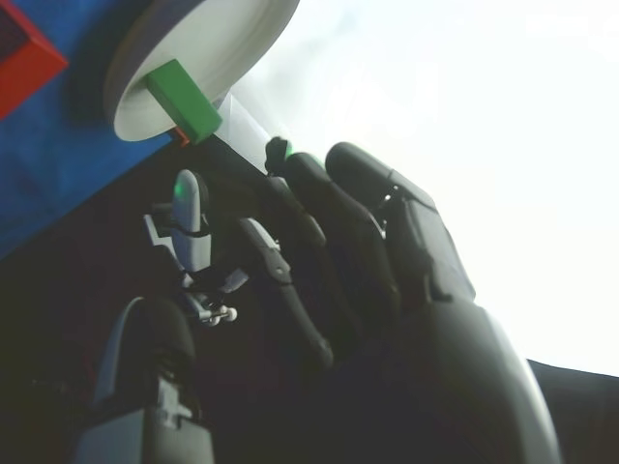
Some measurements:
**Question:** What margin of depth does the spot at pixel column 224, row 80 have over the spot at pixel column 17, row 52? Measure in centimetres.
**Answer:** Just about 22.9cm.

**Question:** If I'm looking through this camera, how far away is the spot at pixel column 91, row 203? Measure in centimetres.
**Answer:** About 40.0cm from the camera.

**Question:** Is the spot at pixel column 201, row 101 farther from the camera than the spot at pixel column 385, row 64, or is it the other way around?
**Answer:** That would be the spot at pixel column 385, row 64.

